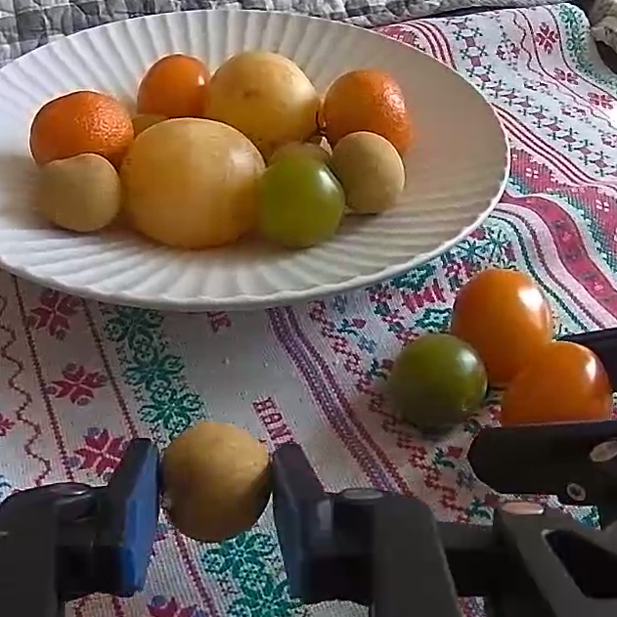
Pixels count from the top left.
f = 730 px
the small tan round fruit @ (x=216, y=467) depth value - 14.2cm
estimated width of the green tomato @ (x=297, y=194) - 2.8cm
depth at the white plate - 24.5cm
the green tomato @ (x=297, y=194) distance from lens - 22.7cm
